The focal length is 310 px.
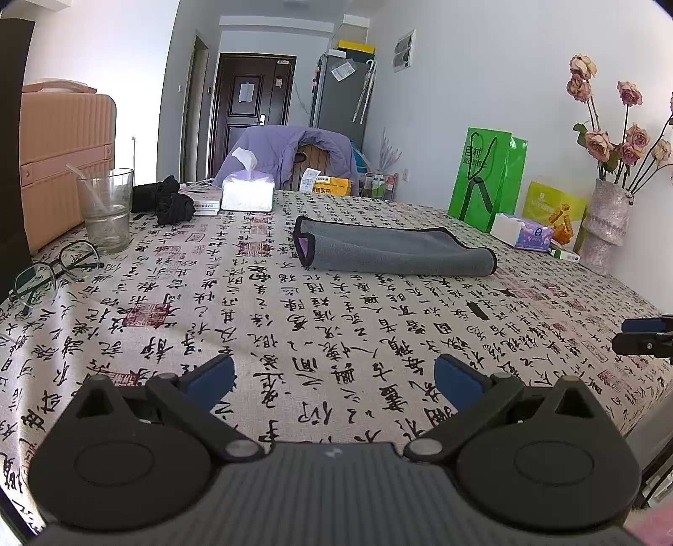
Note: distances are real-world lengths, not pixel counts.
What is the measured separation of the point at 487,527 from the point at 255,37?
17.628 feet

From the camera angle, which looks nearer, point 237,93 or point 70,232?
point 70,232

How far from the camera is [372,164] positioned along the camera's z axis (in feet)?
9.274

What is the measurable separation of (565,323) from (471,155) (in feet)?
1.953

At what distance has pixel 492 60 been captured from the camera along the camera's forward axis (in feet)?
3.545

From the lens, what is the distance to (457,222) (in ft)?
2.593

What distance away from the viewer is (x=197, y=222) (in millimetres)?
505

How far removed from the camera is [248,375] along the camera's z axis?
0.213m

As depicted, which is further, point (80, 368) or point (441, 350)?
point (441, 350)

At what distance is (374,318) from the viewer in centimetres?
30.8

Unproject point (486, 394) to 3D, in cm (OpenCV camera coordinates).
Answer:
(4.4, 3.3, 7.9)

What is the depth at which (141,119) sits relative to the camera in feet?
7.095

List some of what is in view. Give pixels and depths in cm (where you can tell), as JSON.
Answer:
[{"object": "grey fridge", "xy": [340, 92], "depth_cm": 286.4}, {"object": "tan suitcase", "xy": [62, 147]}, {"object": "dark door", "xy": [252, 104], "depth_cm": 426.7}]

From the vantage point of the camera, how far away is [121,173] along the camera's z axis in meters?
0.325

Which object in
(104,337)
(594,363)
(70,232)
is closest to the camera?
(104,337)

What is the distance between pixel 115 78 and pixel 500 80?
3006 millimetres

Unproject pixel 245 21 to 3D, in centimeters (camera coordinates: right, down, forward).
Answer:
(-130.7, -379.6, 331.2)

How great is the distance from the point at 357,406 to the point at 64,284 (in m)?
0.333
